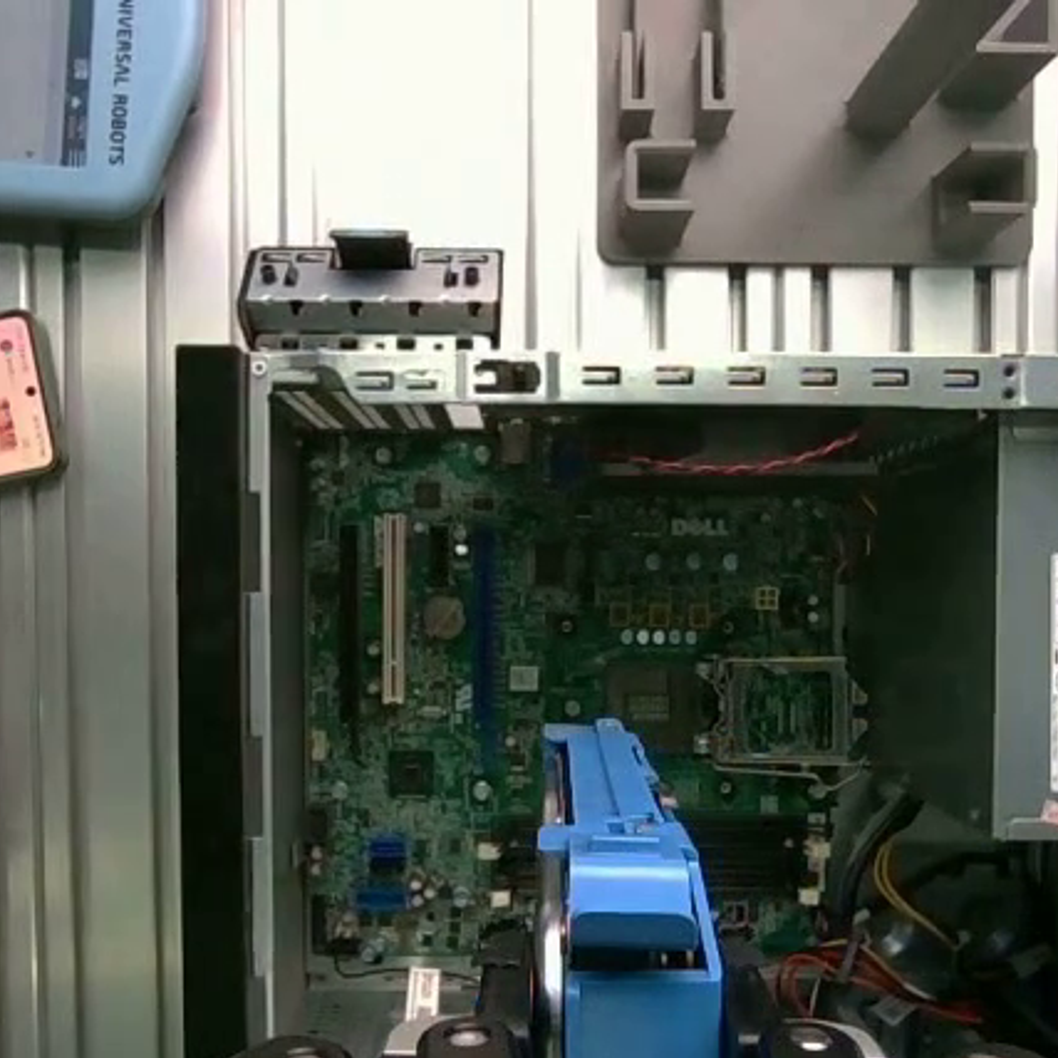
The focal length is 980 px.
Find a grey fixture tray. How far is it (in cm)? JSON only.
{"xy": [774, 130], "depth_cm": 46.0}
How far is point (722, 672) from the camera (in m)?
0.453
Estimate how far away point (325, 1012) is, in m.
0.446
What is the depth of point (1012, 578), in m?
0.316
